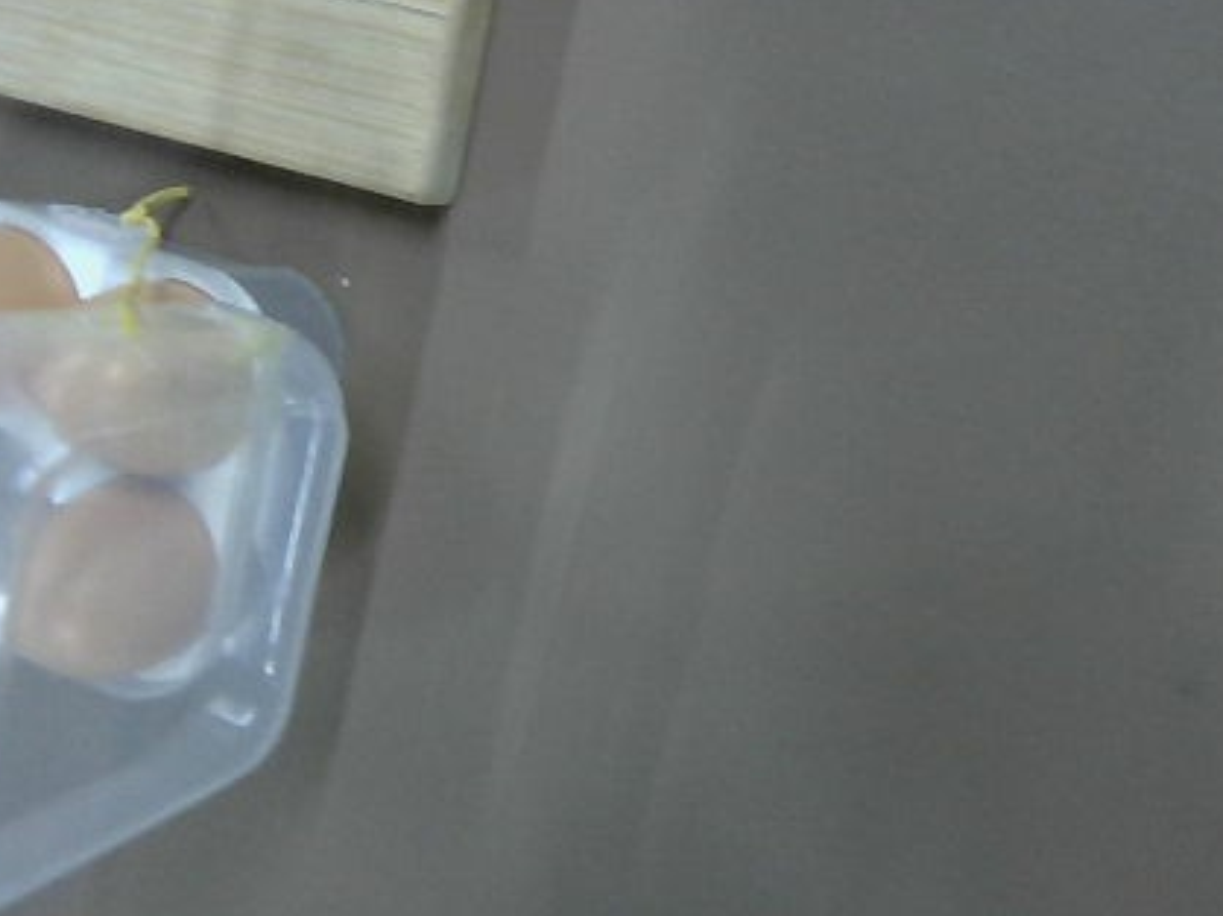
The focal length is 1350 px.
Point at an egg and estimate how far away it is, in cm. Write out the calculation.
Location: (115, 583)
Endpoints: (95, 681), (135, 480)
Apparent size = √((135 - 95)² + (681 - 480)²) = 205 px
Actual size ≈ 4.0 cm
Depth = focal length · actual size / apparent size = 1350 · 4.0 / 205 = 26.3 cm
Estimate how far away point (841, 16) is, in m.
0.293
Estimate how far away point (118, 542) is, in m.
0.266
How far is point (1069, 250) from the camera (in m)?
0.287
